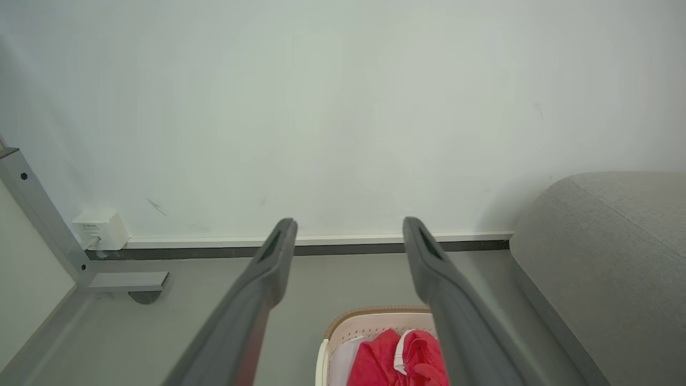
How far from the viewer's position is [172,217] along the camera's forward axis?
66.9 cm

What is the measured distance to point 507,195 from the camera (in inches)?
28.27

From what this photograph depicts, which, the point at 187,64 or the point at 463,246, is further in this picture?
the point at 463,246

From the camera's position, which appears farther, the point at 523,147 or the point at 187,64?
the point at 523,147

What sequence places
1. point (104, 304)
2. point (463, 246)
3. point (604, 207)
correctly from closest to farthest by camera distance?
point (604, 207) → point (104, 304) → point (463, 246)

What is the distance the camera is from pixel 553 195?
0.554 m

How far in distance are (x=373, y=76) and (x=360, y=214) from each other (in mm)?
343

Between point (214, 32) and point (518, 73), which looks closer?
point (214, 32)

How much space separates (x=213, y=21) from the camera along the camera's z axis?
1.490ft

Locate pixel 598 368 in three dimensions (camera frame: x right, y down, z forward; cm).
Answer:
(45.0, 28.8, 42.9)

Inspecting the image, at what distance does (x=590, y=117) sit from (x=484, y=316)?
817mm

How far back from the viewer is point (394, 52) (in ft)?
1.656

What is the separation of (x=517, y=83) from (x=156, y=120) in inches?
30.44

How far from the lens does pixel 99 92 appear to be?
49.8 cm

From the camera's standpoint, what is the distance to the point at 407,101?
55.8 cm

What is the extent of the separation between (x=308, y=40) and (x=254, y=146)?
0.244m

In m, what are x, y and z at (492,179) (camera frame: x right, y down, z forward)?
(0.394, -0.067, 0.684)

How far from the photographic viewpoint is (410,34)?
489mm

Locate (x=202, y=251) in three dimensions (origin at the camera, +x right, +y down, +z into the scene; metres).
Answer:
(-0.393, 0.130, 0.728)

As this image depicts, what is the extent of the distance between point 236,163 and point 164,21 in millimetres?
289

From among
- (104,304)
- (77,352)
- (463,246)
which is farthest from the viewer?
(463,246)

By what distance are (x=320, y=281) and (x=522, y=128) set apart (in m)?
0.629

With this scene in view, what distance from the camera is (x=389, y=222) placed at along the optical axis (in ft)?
2.428
